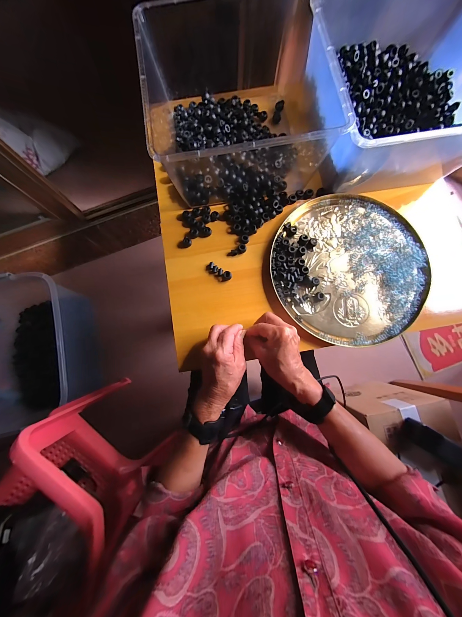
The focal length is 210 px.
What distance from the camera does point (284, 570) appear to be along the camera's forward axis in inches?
7.53

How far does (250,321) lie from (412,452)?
576mm

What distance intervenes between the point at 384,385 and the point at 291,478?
699 mm

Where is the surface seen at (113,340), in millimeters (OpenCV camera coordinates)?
(-592, 162, 1080)

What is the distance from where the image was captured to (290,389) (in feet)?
1.063

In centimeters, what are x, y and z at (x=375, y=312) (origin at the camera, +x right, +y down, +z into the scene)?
(27.2, 0.8, 40.2)

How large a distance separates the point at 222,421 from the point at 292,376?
0.142m

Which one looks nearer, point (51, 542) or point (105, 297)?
point (51, 542)

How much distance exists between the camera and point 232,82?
2.324 feet

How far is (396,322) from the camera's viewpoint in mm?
394

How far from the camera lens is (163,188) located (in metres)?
0.451

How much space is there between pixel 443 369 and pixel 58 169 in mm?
1911

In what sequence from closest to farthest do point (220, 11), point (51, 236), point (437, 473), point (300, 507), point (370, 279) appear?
point (300, 507), point (370, 279), point (437, 473), point (220, 11), point (51, 236)

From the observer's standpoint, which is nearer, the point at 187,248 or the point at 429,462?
the point at 187,248

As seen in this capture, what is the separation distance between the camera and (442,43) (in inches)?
16.26

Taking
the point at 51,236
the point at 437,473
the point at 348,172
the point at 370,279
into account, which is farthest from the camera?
the point at 51,236

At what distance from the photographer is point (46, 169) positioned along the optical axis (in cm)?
95.8

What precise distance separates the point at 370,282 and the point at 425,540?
35.0cm

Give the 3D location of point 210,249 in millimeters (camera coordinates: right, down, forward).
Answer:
(-41, -117, 425)

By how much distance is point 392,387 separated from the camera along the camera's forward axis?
749 millimetres

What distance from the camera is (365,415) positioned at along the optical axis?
0.573 m

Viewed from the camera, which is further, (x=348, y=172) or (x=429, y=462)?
(x=429, y=462)

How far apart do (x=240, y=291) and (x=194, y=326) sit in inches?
4.36
